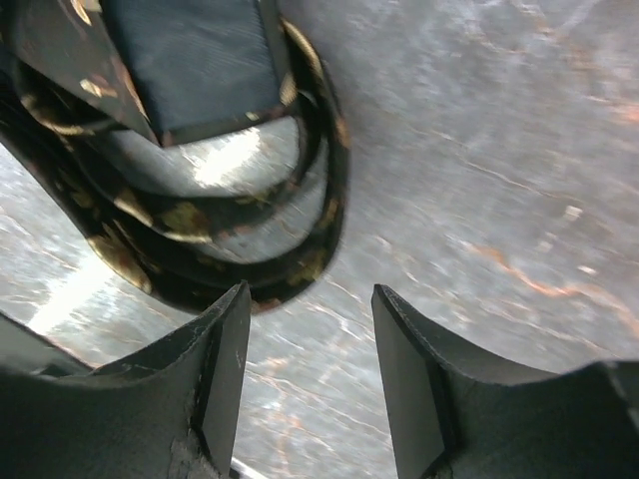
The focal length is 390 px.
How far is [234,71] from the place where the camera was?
141 millimetres

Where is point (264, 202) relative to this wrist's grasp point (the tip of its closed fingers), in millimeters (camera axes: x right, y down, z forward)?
(-26, -41, 55)

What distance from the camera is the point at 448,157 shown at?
0.204 metres

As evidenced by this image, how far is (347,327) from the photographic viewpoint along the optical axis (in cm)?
26.7

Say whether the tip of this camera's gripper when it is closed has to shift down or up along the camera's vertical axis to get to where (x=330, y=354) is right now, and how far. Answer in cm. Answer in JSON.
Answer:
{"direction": "down", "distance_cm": 6.1}

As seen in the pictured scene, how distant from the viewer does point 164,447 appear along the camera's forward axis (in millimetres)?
66

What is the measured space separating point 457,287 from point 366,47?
15.5cm

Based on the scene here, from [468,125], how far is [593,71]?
2.37 inches

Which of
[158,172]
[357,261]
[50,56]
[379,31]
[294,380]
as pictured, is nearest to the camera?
[50,56]

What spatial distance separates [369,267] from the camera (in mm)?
241

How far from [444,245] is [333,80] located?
0.115m

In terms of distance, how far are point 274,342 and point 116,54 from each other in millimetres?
198

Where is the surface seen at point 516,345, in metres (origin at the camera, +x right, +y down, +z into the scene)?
(0.143, 0.076, 0.278)

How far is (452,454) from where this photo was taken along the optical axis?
2.66 inches

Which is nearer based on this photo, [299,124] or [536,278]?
[299,124]

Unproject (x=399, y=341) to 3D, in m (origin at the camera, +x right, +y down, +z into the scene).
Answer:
(0.022, 0.028, 0.106)

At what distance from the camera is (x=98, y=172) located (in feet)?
0.605

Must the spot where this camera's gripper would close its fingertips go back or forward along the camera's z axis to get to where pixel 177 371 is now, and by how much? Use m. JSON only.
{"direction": "back", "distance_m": 0.076}

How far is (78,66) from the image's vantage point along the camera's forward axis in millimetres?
139

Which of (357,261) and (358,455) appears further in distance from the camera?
(358,455)

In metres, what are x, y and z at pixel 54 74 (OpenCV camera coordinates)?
(-0.096, -0.061, 0.141)

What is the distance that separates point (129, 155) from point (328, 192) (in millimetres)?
105

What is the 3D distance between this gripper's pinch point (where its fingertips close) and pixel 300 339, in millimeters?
132

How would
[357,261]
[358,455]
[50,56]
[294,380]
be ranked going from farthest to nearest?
[358,455], [294,380], [357,261], [50,56]

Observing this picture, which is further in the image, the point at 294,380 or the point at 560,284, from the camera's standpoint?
the point at 294,380

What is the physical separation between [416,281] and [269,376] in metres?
0.132

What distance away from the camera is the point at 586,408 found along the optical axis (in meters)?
0.039
